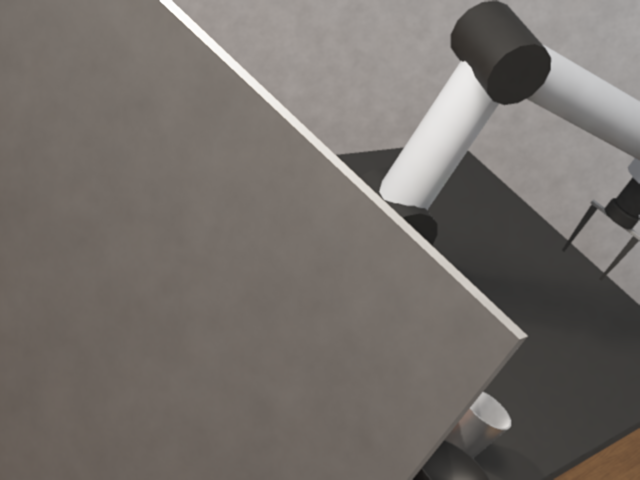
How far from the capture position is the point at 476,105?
239.2cm

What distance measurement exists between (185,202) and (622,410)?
1.300 meters

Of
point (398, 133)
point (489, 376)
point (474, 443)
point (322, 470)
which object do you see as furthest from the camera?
point (398, 133)

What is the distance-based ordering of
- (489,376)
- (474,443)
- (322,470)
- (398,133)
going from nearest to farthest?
(489,376), (322,470), (474,443), (398,133)

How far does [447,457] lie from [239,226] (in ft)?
2.234

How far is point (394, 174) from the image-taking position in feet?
8.135

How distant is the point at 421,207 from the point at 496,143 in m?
2.979

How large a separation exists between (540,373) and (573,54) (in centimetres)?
271.4

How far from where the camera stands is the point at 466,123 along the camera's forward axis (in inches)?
94.80

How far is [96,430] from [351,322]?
0.370m

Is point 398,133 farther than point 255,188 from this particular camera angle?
Yes

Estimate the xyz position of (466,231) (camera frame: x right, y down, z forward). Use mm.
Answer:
(280, -16, 3060)

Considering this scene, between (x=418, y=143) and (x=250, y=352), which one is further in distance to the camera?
(x=418, y=143)

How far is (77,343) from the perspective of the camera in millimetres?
1846

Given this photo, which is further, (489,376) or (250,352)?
(250,352)

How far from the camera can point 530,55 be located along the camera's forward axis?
2.338 metres

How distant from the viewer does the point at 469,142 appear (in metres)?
2.437

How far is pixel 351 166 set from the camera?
2.993m

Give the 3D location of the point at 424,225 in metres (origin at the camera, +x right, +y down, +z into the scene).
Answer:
(0.162, -0.023, 2.490)

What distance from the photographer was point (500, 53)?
7.617 ft

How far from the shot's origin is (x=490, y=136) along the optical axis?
17.723ft

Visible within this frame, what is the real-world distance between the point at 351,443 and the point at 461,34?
0.902 meters

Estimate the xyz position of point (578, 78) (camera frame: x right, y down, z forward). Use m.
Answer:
(0.397, -0.248, 2.464)
